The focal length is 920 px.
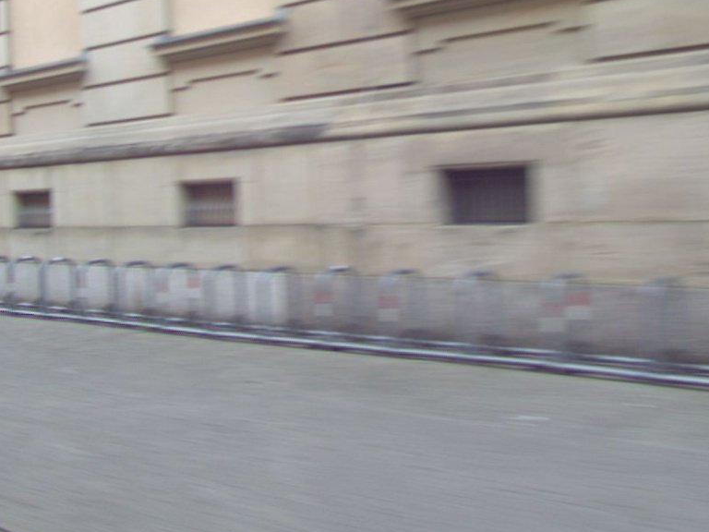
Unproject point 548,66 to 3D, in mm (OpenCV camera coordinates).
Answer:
(1593, -1597, 7561)

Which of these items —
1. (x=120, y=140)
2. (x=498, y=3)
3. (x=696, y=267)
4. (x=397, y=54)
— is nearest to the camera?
(x=696, y=267)

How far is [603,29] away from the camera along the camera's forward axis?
7164 millimetres

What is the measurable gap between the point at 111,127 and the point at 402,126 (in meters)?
4.49

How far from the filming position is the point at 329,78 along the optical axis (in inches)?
349

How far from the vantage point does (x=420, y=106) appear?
8.15 m

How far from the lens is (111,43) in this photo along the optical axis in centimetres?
1093

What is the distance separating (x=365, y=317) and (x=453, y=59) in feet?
7.83

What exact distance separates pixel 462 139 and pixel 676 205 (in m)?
1.83

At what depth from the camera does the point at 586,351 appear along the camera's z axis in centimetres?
715

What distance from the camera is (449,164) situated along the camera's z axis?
7842 mm

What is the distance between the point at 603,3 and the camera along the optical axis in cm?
719

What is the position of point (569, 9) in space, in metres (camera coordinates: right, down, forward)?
(1.72, -1.99, 7.35)

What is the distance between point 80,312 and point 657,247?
6095mm

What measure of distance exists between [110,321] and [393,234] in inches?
152

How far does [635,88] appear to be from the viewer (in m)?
6.90

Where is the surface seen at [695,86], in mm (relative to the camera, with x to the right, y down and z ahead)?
(2428, -1249, 6628)

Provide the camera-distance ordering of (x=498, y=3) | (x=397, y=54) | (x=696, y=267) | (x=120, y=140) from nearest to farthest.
1. (x=696, y=267)
2. (x=498, y=3)
3. (x=397, y=54)
4. (x=120, y=140)

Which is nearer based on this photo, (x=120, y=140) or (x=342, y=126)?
(x=342, y=126)

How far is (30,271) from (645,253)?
8037mm

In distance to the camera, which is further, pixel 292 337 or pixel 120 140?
pixel 120 140

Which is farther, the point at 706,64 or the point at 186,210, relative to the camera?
the point at 186,210

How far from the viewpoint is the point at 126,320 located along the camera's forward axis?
1026cm
